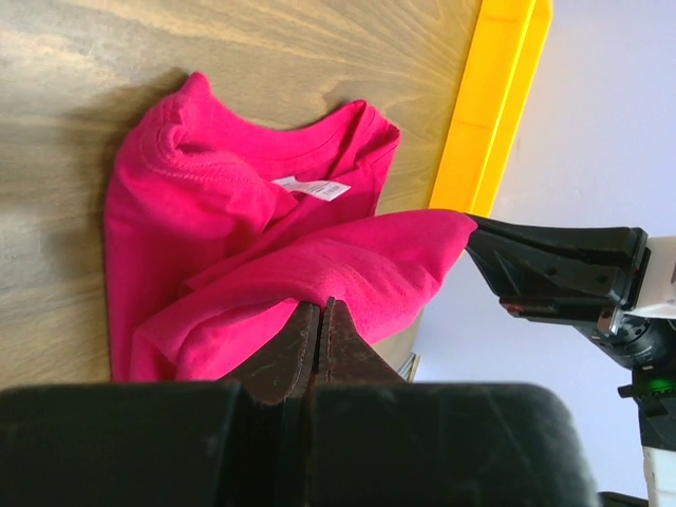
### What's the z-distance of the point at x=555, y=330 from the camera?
In camera coordinates, the point at x=555, y=330 has a depth of 79.8 centimetres.

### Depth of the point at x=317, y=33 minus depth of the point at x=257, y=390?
The depth offset of the point at x=317, y=33 relative to the point at x=257, y=390 is 16.5 centimetres.

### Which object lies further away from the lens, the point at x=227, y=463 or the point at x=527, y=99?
In this photo, of the point at x=227, y=463 and the point at x=527, y=99, the more distant one is the point at x=527, y=99.

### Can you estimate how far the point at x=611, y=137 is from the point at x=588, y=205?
The distance from the point at x=588, y=205 to the point at x=611, y=137 is 11.6 centimetres.

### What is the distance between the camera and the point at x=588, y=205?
From the viewpoint of this photo, the point at x=588, y=205 is 72.1 centimetres away.

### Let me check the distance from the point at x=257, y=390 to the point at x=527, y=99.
The real-world distance between the point at x=257, y=390 and the point at x=527, y=99 is approximately 79.9 centimetres.

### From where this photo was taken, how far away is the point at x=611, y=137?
The depth of the point at x=611, y=137 is 68.4 centimetres.

